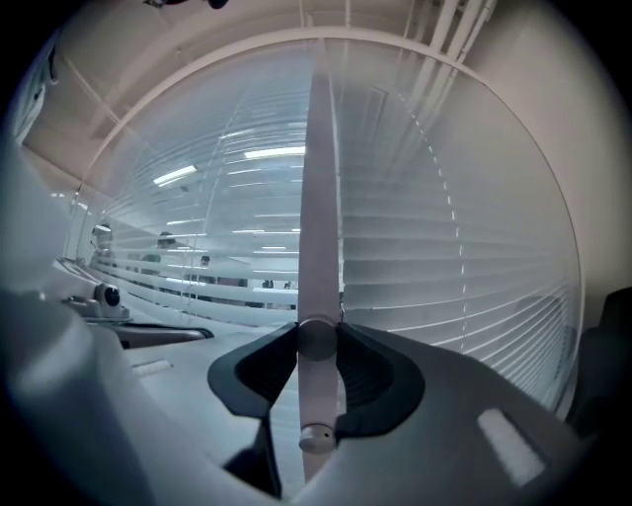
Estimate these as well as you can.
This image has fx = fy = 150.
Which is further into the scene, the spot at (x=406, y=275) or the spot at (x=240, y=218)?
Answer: the spot at (x=240, y=218)
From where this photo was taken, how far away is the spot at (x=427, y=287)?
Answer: 13.8 centimetres
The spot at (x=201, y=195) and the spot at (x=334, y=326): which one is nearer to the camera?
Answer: the spot at (x=334, y=326)
